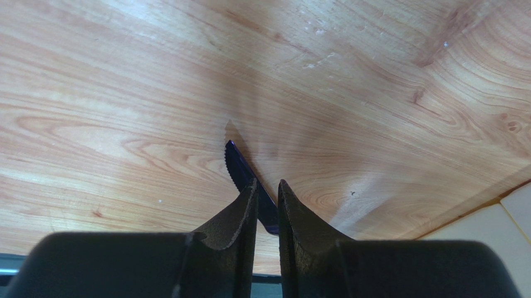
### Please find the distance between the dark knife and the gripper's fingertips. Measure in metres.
0.018

